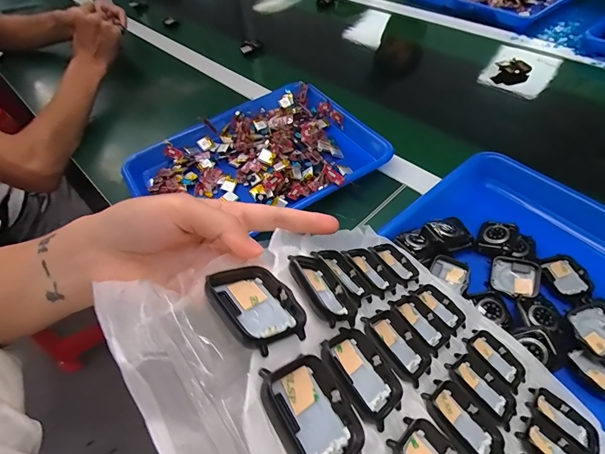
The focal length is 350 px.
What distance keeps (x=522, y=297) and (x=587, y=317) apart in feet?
0.16

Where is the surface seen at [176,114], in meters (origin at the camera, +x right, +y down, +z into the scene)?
(-0.267, -0.238, 0.747)

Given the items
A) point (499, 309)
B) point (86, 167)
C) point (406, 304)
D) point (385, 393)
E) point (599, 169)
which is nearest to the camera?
point (385, 393)

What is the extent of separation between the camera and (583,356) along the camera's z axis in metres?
0.30

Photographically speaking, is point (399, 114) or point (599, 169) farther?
point (399, 114)

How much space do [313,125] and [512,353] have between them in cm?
38.5

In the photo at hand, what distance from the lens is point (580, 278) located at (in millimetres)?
337

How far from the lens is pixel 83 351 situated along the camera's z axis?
1.15m

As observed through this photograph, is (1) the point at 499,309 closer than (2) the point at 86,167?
Yes

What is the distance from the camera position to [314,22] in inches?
52.95

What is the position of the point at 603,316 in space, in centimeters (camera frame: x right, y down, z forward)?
(25.9, 7.7, 30.3)

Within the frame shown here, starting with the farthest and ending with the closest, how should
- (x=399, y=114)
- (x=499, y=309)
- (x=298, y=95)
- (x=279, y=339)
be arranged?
1. (x=399, y=114)
2. (x=298, y=95)
3. (x=499, y=309)
4. (x=279, y=339)

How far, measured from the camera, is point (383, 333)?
0.740 feet

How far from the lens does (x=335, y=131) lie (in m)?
0.54

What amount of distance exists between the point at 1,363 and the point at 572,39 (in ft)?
3.15

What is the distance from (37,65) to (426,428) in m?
1.48

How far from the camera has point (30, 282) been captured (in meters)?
0.24

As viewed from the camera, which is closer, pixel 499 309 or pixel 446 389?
pixel 446 389

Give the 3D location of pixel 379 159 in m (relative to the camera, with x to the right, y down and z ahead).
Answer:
(0.100, -0.088, 0.457)

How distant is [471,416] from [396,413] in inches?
2.51

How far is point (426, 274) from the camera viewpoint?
0.32 m

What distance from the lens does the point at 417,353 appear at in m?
0.23

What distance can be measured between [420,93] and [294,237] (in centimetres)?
162.3
